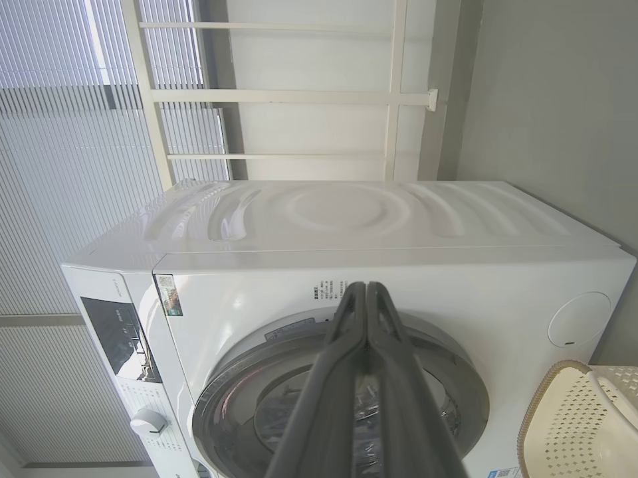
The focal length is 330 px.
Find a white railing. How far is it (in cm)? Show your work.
Position in the image: (395, 98)
Opposite edges: (140, 94), (400, 84)
Size in pixels = sqrt((400 - 140)^2 + (94 - 84)^2) = 260 px
Actual size: about 80.5 cm
Depth = focal length * actual size / size in pixels = 330 * 80.5 / 260 = 102.2 cm
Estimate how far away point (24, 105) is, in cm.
105.5
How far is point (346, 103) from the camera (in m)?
1.06
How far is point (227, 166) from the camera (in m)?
1.16
